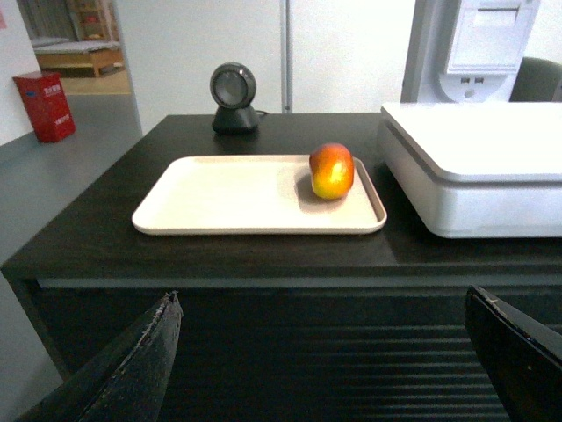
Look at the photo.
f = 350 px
**Question:** Estimate how much forward motion is left before the fingertips draw level with the beige tray. No need to be exact.
**Answer:** 0.37 m

**Question:** Lateral offset direction of the beige tray relative to the TCP: left or right?
**Answer:** left

